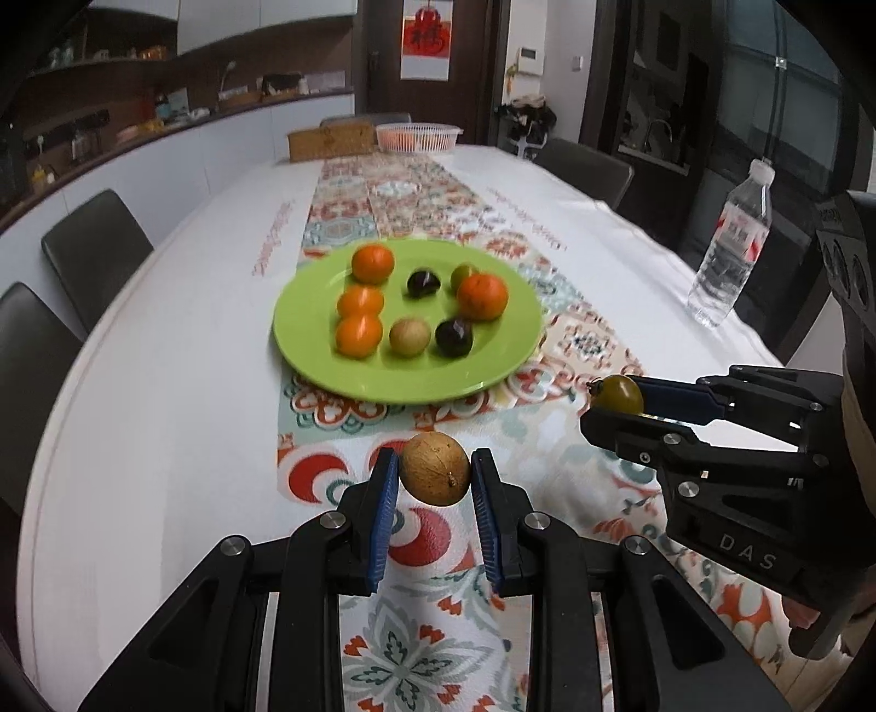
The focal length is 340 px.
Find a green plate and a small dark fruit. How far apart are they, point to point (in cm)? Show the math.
Green plate: pixel (305, 317), depth: about 25.2 cm
Small dark fruit: pixel (454, 339), depth: about 23.1 cm
Offset in the image plane: about 11.8 cm
Depth offset = 25.2 - 23.1 = 2.1 cm
Distance = sqrt(offset in the image plane^2 + depth offset^2) = sqrt(11.8^2 + 2.1^2) = 12.0 cm
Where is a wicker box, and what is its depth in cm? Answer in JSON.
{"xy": [342, 139], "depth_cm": 77.4}
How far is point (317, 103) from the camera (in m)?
1.29
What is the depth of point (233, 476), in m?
0.17
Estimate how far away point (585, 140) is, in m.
1.45
